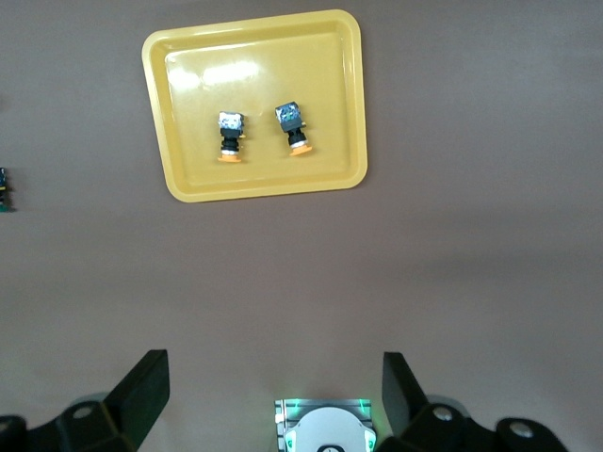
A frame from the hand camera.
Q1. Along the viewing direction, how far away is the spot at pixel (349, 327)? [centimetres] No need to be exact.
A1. It's 69 centimetres away.

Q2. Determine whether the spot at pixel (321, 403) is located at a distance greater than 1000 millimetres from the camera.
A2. Nope.

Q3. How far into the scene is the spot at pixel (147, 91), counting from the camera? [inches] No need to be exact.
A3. Depth: 23 inches.

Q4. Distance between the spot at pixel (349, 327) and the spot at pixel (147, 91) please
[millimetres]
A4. It's about 543 millimetres.

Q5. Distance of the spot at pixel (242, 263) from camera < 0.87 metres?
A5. Yep.

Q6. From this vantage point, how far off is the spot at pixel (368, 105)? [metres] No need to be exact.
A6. It's about 0.58 metres away.

